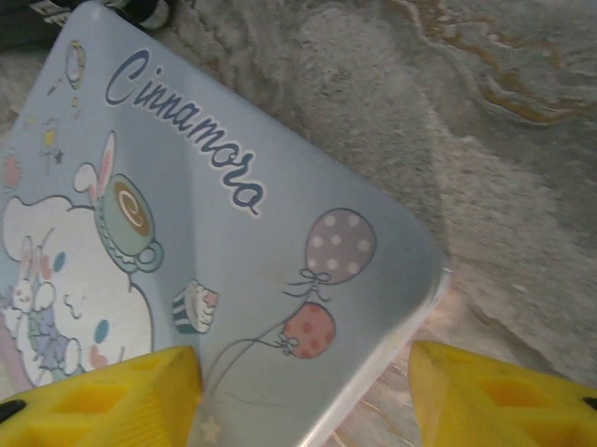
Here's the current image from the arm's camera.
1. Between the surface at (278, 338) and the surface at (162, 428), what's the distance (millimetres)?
31 millimetres
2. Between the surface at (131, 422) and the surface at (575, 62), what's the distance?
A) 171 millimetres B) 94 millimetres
A)
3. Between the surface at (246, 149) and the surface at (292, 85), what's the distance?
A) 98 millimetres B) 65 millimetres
A)
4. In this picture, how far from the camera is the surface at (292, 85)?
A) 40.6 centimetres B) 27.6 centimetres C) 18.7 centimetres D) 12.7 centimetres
C)
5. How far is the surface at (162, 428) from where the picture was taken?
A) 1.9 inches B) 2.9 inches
B)
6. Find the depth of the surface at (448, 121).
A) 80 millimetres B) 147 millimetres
B)
